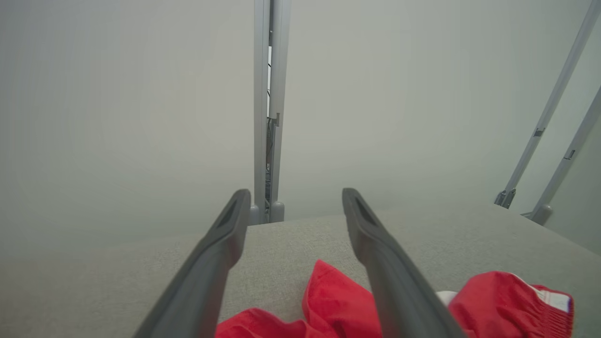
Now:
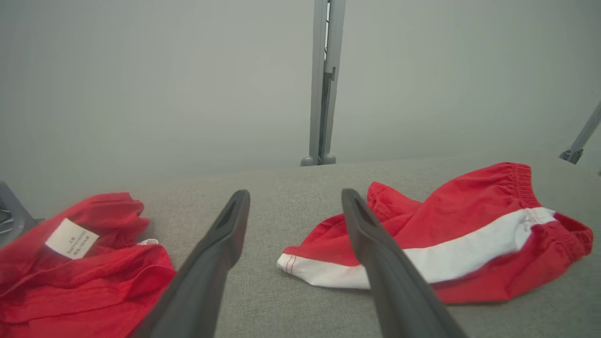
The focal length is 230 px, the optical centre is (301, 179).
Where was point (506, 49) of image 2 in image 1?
[444, 101]
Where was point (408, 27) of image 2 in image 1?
[353, 76]
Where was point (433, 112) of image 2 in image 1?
[381, 159]
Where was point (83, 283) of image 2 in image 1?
out of view
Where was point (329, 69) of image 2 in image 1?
[273, 115]
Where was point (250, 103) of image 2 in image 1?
[181, 148]
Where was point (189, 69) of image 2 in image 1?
[102, 107]
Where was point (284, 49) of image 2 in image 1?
[221, 91]
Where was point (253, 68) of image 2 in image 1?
[184, 110]
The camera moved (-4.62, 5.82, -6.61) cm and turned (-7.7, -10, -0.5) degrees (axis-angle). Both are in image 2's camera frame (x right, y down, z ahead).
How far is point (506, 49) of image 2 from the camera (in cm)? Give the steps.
In image 1: (444, 101)
Lens distortion: too large to triangulate
Depth by eye ≈ 63.1 cm
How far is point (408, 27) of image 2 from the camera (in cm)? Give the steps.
In image 1: (353, 76)
Lens distortion: small
Without the rotation = (353, 76) rotated by (7.7, 10, 0.5) degrees = (405, 29)
Disparity in x = 405 - 408 = -3 px, too small to triangulate
Depth by eye ≈ 57.5 cm
